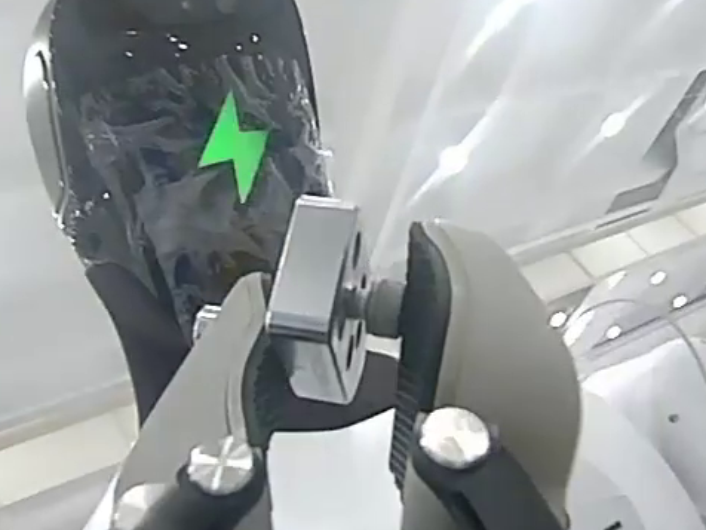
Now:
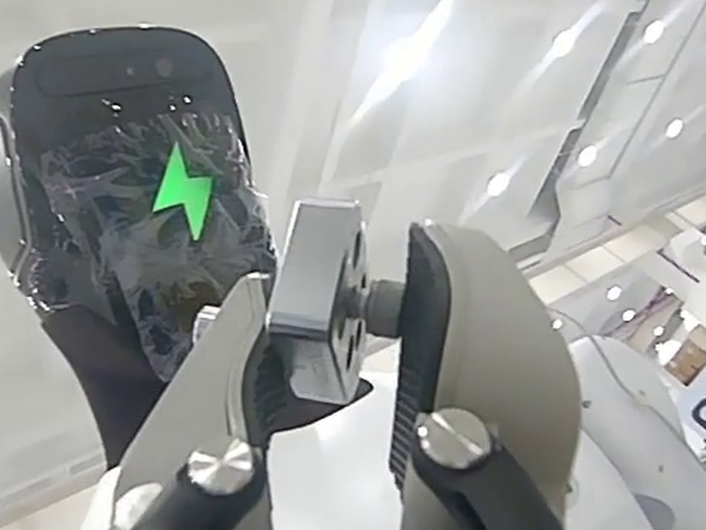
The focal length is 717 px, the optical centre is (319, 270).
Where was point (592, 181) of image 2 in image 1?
out of view
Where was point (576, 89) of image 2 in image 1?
out of view
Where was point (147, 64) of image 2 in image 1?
out of view
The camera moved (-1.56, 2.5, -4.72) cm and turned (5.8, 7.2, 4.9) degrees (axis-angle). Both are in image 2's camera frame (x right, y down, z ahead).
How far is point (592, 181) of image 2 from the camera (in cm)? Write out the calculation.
Match in image 1: out of view, so can't triangulate
Depth ≈ 610.0 cm
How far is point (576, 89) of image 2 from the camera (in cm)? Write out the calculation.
Match in image 1: out of view, so can't triangulate
Depth ≈ 526.9 cm
